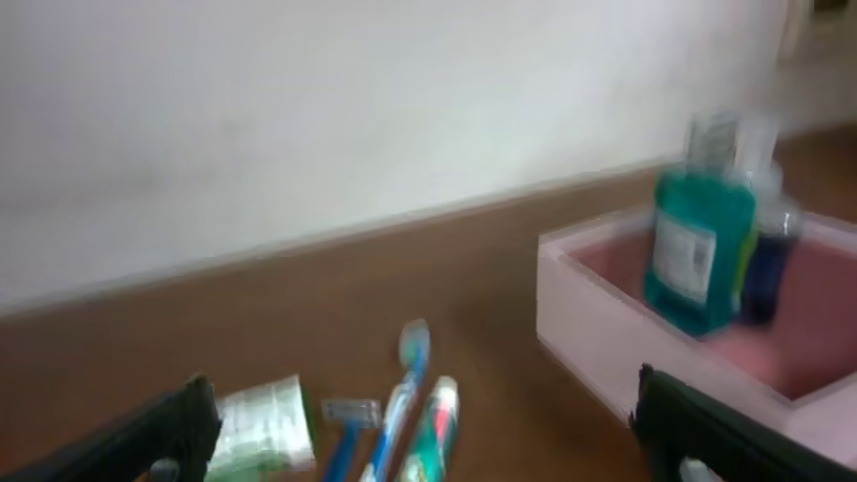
1. Next: overall length of the teal mouthwash bottle at (703,202).
Approximately 0.177 meters.
2. Depth of the teal mouthwash bottle at (703,202) from the viewer?
0.318 meters or so.
3. Give me the range from the camera to the toothbrush at (415,343).
0.380 meters, roughly.
